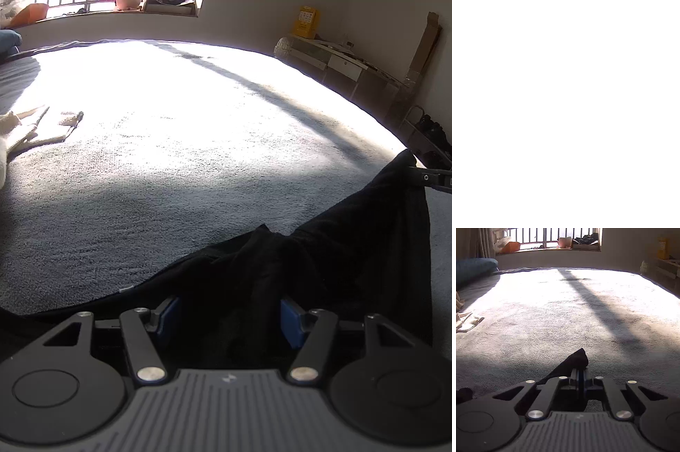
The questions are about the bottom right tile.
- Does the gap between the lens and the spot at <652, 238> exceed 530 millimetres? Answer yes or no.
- yes
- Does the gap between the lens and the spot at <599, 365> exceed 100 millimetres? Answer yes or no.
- yes
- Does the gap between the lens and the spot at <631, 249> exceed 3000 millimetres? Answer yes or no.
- no
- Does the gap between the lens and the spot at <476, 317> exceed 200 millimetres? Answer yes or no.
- yes
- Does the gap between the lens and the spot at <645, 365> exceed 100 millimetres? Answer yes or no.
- yes
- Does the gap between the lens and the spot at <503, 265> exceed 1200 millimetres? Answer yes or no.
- yes
